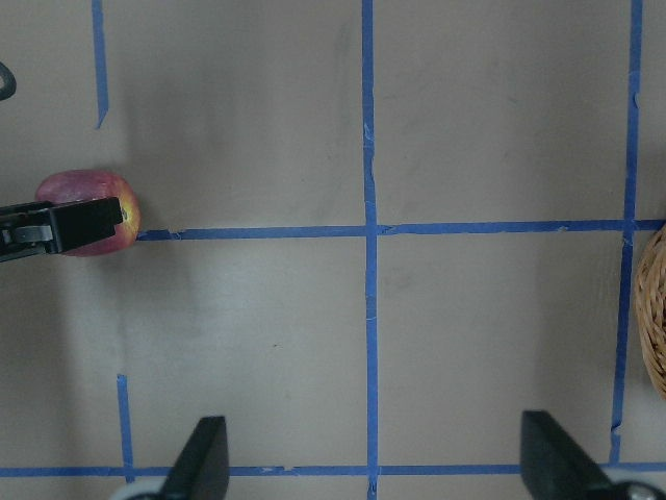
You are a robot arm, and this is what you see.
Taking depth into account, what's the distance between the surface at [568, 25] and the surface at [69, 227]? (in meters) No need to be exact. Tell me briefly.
Between the surface at [568, 25] and the surface at [69, 227], the distance is 0.44 meters.

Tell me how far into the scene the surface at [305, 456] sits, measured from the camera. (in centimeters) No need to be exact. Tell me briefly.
The surface at [305, 456] sits 49 centimeters from the camera.

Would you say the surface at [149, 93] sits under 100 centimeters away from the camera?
Yes

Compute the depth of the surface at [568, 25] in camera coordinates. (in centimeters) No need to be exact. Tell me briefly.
From the lens, the surface at [568, 25] is about 43 centimeters away.

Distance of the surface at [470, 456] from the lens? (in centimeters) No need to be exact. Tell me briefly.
The surface at [470, 456] lies at roughly 48 centimeters from the camera.

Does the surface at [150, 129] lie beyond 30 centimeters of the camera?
Yes

